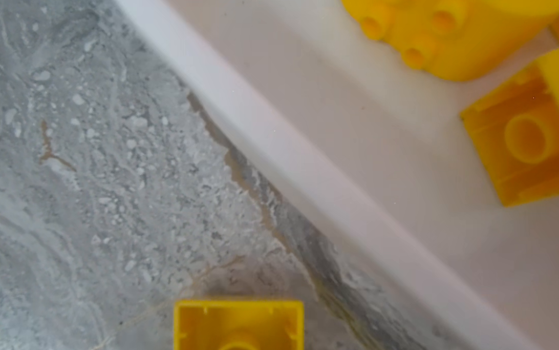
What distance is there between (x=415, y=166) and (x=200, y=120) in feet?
0.234

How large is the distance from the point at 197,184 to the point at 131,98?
0.121 ft

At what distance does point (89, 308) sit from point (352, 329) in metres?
0.082

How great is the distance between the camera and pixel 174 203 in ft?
0.361

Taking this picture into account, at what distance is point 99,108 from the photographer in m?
0.115

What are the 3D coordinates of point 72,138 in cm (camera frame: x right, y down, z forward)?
(-7.1, -1.2, 11.1)

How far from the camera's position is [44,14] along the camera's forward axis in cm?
12.1

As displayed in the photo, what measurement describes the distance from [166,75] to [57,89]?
0.126 ft

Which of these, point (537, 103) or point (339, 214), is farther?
point (537, 103)

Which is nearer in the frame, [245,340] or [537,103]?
[245,340]

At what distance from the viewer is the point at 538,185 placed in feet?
0.344

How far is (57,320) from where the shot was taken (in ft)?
0.320

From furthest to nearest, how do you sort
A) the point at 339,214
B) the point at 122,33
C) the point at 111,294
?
1. the point at 122,33
2. the point at 111,294
3. the point at 339,214

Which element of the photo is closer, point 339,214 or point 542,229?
point 339,214

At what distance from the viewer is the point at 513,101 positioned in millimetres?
108

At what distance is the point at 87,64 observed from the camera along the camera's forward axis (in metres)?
0.118

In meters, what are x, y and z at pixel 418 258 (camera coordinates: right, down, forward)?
(0.018, 0.010, 0.046)

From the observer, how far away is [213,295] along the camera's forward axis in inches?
4.11

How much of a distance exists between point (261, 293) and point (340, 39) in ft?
0.276

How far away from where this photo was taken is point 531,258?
4.43 inches

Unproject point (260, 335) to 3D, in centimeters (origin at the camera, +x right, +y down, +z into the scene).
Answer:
(-0.5, 3.7, 8.3)

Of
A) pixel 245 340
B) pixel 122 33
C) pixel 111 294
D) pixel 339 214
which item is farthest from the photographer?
pixel 122 33

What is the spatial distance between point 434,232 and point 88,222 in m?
0.110
